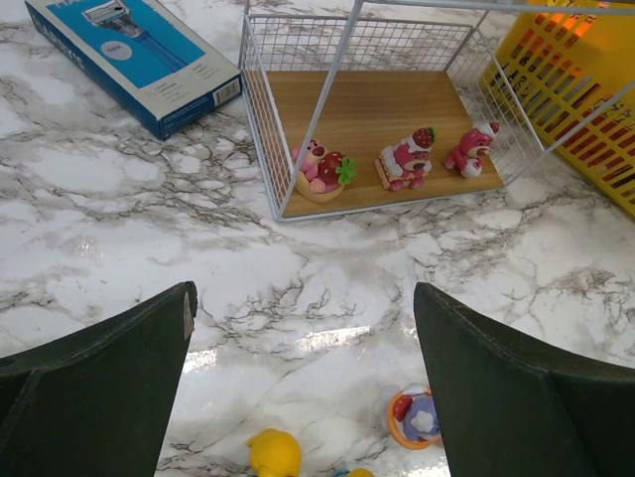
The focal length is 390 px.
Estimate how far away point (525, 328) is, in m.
0.42
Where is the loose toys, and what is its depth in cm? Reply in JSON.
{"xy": [274, 452], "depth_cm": 26.7}
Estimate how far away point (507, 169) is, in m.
0.52
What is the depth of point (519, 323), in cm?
42.6
